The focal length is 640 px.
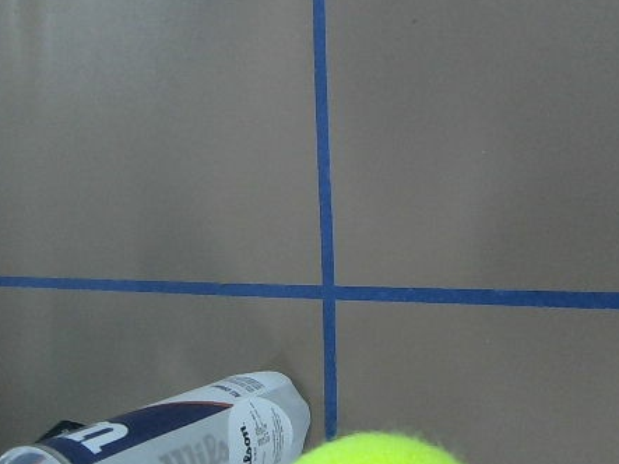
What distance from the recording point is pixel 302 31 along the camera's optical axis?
1.563 feet

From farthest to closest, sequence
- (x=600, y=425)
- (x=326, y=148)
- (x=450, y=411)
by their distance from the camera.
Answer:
(x=326, y=148)
(x=450, y=411)
(x=600, y=425)

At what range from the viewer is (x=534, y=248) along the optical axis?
1.296 ft

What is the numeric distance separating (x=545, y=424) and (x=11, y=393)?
1.648ft

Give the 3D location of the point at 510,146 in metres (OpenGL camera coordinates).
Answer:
(0.127, 0.054, -0.401)

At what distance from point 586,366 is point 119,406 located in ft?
1.265

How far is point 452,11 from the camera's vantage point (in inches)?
16.51

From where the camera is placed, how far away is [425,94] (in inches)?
16.88

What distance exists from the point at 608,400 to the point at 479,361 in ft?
0.252

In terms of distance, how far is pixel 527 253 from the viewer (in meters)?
0.397

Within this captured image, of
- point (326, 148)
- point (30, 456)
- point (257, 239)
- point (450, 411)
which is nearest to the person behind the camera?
point (30, 456)

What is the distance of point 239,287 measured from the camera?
0.506 m

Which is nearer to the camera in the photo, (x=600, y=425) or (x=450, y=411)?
(x=600, y=425)

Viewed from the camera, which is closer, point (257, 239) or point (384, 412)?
point (384, 412)

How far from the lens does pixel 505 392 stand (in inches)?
15.97

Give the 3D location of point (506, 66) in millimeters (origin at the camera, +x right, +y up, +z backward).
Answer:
(125, 105, -402)

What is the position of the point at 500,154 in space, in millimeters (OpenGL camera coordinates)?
(121, 49, -404)

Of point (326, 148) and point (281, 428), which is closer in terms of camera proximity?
point (281, 428)

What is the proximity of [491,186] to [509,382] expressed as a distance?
12.3cm

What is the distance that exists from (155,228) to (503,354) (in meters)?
0.301

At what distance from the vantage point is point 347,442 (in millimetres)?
148

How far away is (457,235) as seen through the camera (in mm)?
419

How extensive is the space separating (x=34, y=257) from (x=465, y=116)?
43.5 cm
